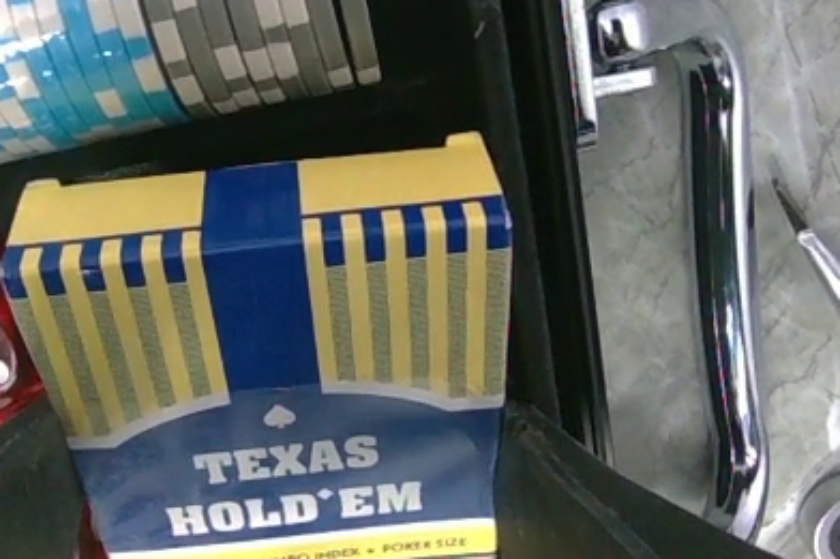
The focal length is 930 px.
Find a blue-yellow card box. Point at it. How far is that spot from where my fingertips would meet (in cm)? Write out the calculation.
Where the fingertips would meet: pixel (287, 417), depth ≈ 14.9 cm
Blue-yellow card box: pixel (258, 305), depth ≈ 11.9 cm
Forward = object depth − fingertip depth = 11.9 − 14.9 = -3.0 cm
Right of the fingertips ≈ -0.3 cm
Down from the fingertips ≈ -1.8 cm
Straight-line distance = √(forward² + right² + down²) = √((-3.0)² + (-0.3)² + (-1.8)²) = 3.5 cm
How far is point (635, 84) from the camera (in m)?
0.137
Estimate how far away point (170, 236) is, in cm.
11.6
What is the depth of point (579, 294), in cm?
14.4
